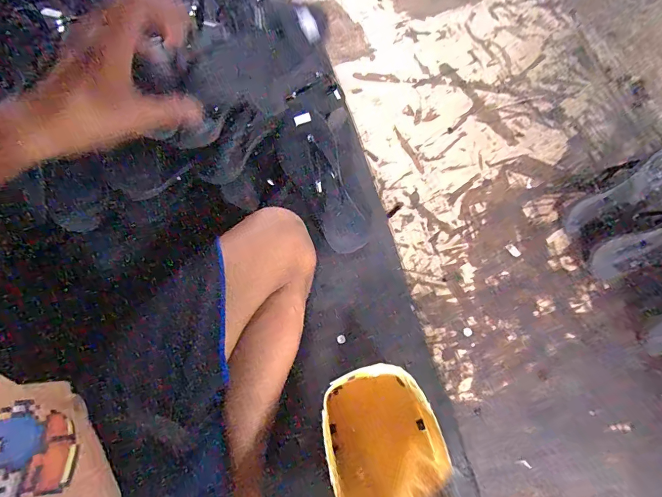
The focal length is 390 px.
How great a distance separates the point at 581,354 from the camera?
0.54m

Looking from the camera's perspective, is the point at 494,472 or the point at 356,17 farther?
the point at 356,17

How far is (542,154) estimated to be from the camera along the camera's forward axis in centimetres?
67.4

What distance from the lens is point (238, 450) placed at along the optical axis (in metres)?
0.44

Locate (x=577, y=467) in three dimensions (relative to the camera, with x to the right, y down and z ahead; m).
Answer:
(0.312, 0.277, 0.491)

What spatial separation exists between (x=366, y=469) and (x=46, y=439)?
1.081ft

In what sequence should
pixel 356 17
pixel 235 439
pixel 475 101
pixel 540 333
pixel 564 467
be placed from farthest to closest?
pixel 356 17 > pixel 475 101 > pixel 540 333 > pixel 564 467 > pixel 235 439

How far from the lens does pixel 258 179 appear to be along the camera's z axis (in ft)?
1.88

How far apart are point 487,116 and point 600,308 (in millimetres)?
377

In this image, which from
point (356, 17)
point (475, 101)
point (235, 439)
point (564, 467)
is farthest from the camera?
point (356, 17)

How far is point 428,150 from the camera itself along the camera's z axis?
2.285 feet

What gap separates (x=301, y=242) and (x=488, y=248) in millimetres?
310

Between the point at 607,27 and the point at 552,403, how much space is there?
2.469 feet

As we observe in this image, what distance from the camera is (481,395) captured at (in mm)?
531

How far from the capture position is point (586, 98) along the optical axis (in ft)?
2.36

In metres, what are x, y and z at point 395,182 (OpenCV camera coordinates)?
(0.111, -0.113, 0.671)

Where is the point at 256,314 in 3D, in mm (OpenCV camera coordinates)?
(-93, 82, 483)

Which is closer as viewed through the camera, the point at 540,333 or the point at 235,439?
the point at 235,439

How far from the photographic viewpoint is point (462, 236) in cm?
62.9

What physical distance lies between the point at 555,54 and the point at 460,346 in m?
0.61

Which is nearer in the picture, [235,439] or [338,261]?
[235,439]

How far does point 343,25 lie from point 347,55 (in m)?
0.08

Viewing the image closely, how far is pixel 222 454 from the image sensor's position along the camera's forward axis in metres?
0.43
